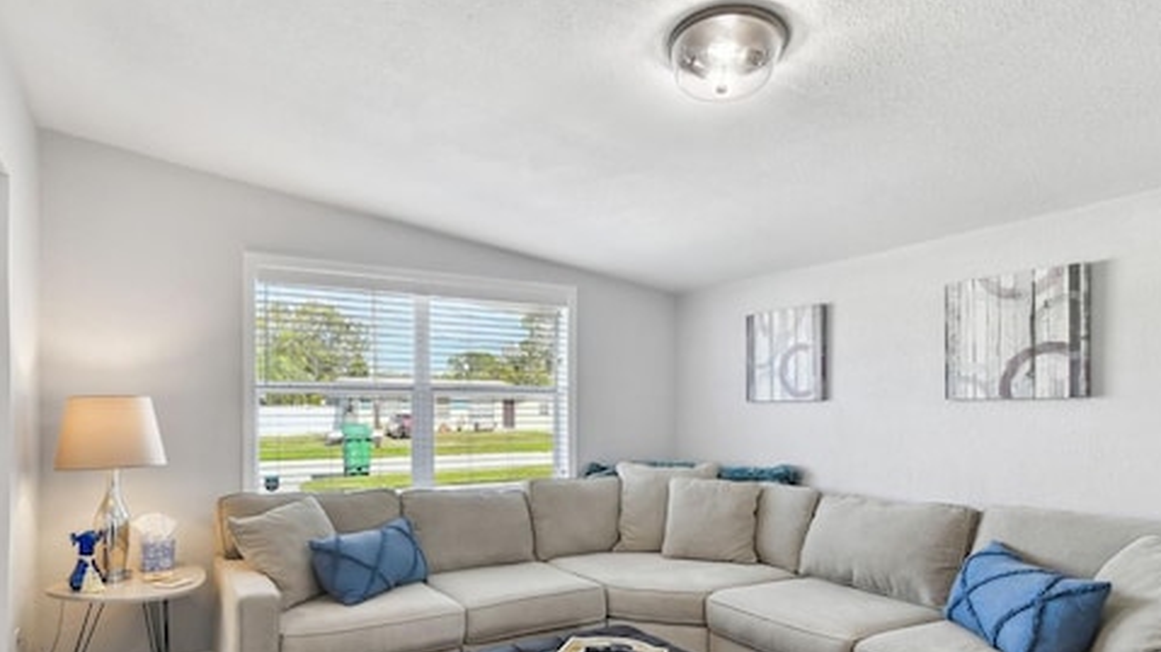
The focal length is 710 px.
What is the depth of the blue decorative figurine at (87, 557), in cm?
274.2
